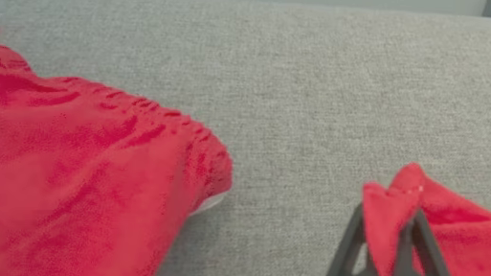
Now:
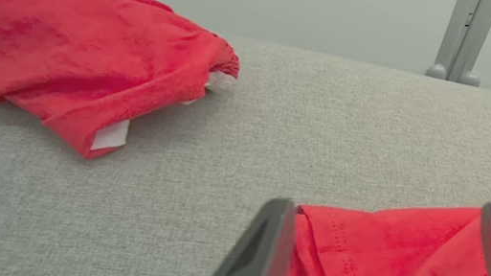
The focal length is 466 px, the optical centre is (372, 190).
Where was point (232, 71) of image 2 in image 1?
[219, 190]
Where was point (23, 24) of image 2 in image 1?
out of view
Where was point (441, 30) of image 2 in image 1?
out of view
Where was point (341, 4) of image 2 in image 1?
out of view
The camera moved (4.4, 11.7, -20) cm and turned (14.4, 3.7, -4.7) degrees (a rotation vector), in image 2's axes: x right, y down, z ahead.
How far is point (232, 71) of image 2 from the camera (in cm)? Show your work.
Match in image 1: (219, 190)
Lens distortion: small
With the camera's turn undone = (219, 190) rotated by (-14.4, -3.7, 4.7) degrees = (175, 296)
Parallax in y = 296 - 71 = 225 px
Pixels from centre = 296 - 190 = 106 px
Depth = (focal length * move down - pixels from centre * move ahead) / parallax = (466 * 11.7 - 106 * (-20)) / 225 = (5452.2 - (-2120)) / 225 = 7572.2 / 225 = 33.7 cm
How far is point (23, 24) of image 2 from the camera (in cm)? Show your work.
Match in image 1: out of view, so can't triangulate
Depth ~ 26.3 cm
